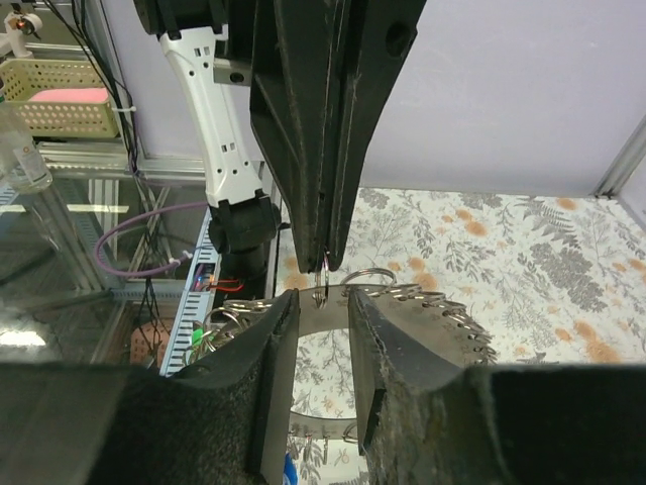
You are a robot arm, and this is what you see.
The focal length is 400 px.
Of the two, the spot at (167,382) and the spot at (31,96), the farther is the spot at (31,96).
Of the two, the spot at (6,174) and the spot at (349,184), the farther is the spot at (6,174).
Of the two, the spot at (278,49) and the spot at (480,216), the farther is the spot at (480,216).
